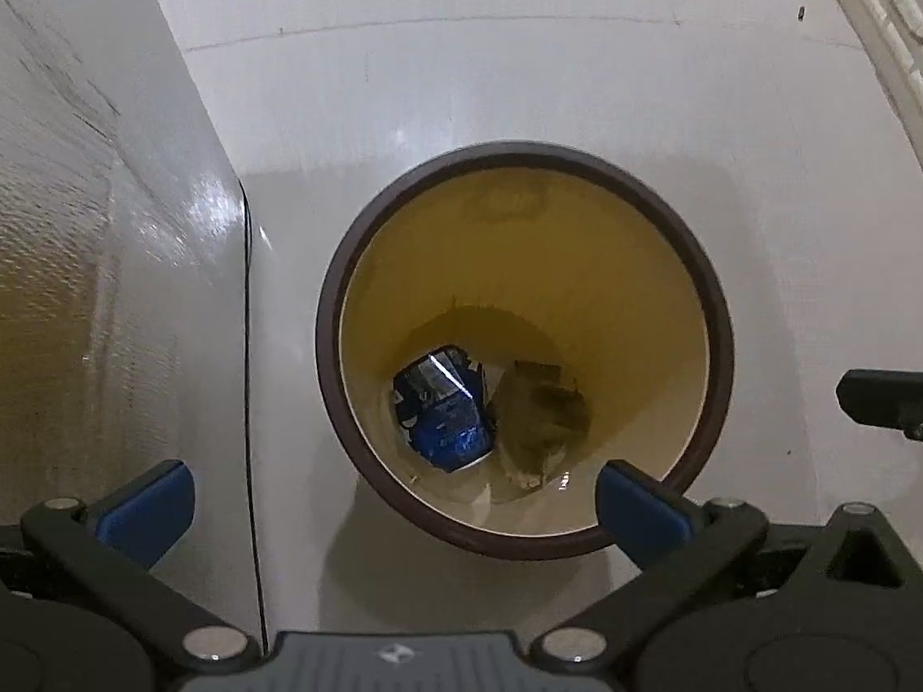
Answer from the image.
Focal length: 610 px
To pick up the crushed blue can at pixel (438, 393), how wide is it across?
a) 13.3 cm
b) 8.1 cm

b)

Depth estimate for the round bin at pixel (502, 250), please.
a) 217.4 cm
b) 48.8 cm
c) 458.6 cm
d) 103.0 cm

b)

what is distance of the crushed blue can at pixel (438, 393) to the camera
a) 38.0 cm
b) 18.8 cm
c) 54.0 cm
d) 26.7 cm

c)

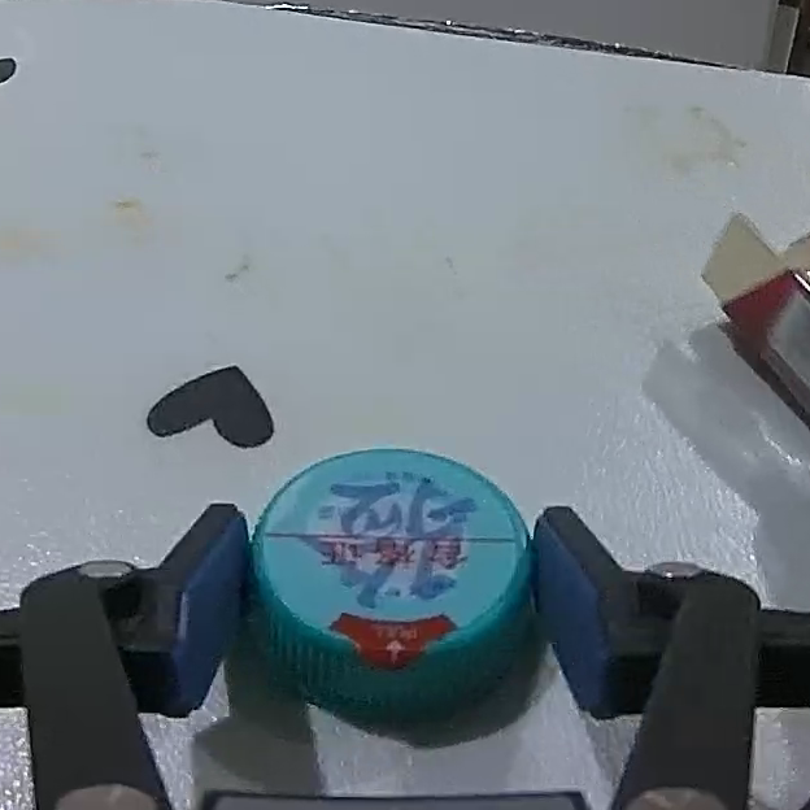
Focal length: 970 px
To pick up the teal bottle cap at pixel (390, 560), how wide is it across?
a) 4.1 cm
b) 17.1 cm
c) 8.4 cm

a)

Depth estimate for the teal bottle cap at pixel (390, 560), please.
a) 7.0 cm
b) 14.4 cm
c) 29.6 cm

b)

